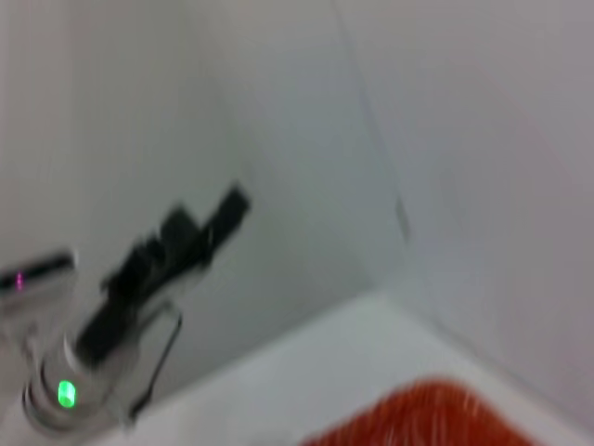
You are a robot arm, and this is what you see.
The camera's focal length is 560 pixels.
How long would a straight line from pixel (371,284) to the basket at (432,413) be? [metres] No need to be exact. Leave out the unit. Answer: 0.35
distance pixel (549,332) and pixel (546,156)
[metres] No need to be exact. Leave out the unit. Answer: 0.17
Measured from the camera, is pixel (400,346) farther than pixel (549,332)? Return a boolean. Answer: true
Camera-to-basket at (432,413) range? [metres] No need to be exact. Leave out the unit. Answer: 0.51
Check: pixel (439,34) nearer than 1 meter to camera? Return a boolean. Answer: true
camera to pixel (546,156) distance pls
[metres] No need to be exact. Leave out the unit. Answer: 0.45
So how far away from us is pixel (182,360) in this picture? [metres] No need to be exact. Leave out the unit. Answer: 0.89
